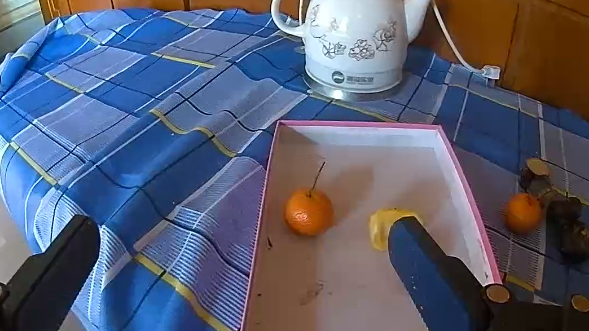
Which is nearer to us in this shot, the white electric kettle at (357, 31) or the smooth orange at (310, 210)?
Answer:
the smooth orange
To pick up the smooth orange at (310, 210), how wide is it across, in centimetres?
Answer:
4.0 cm
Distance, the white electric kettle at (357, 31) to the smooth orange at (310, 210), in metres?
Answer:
0.248 m
